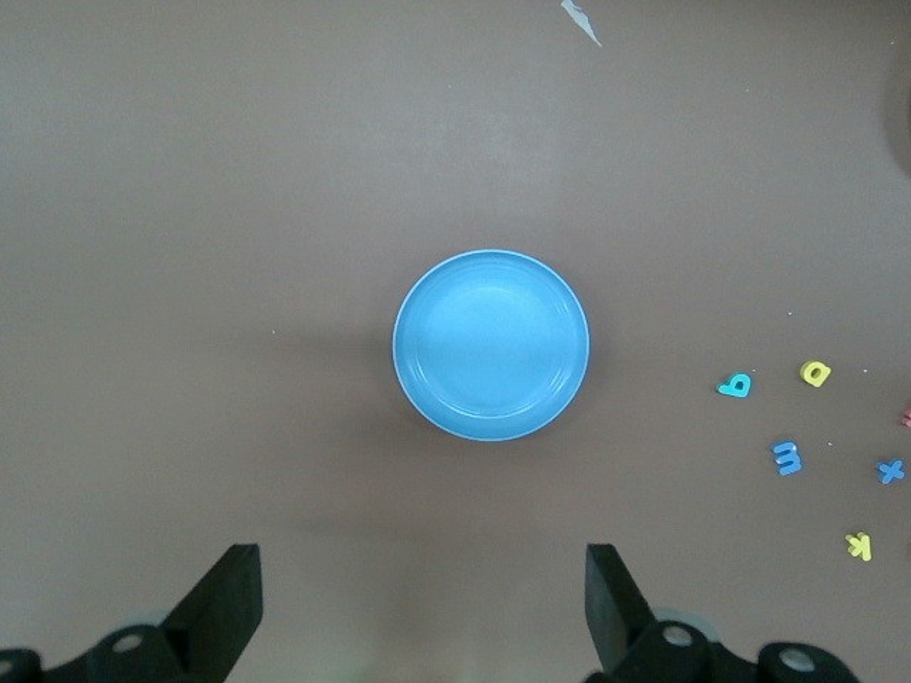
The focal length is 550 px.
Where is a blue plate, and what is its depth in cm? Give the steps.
Position in the image: (491, 330)
Opposite edges: (393, 345), (588, 345)
Size in pixels = 588 − 393 = 195 px
Actual size ≈ 19.6 cm
Distance from the camera = focal length × actual size ÷ size in pixels = 550 × 19.6 ÷ 195 = 55.3 cm
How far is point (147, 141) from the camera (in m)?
0.534
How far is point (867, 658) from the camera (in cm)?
65.5
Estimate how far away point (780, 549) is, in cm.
62.6
